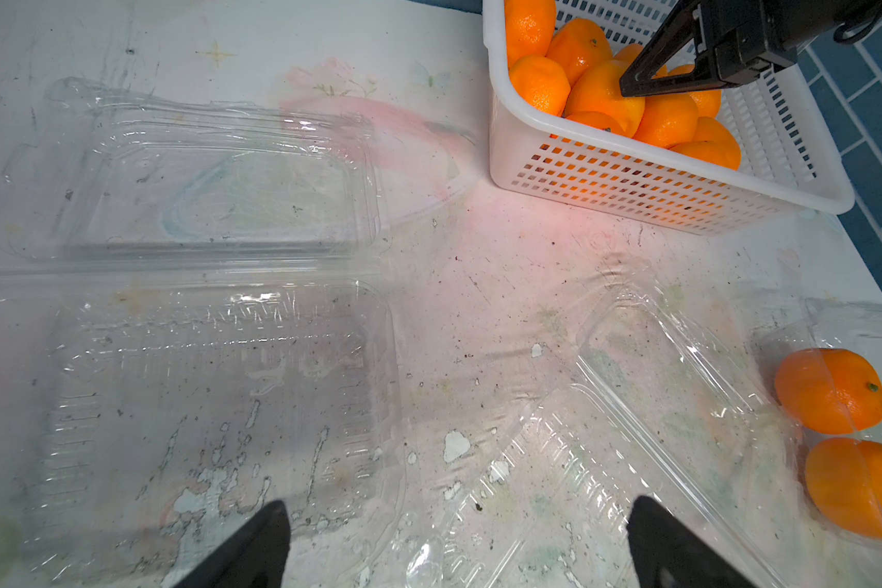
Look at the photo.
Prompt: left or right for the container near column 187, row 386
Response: Left

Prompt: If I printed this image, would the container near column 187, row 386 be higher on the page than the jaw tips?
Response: Yes

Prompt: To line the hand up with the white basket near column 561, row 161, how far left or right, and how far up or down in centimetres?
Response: Right 8.3 cm, up 5.8 cm

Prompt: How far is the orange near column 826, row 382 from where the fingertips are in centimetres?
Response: 38.0 cm

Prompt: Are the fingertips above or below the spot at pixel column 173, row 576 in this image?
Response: Above

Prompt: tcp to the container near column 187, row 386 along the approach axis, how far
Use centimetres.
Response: 10.9 cm

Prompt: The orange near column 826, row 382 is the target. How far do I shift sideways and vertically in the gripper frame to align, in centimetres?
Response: Right 31.9 cm, down 10.3 cm

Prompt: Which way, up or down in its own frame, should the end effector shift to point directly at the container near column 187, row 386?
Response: Down

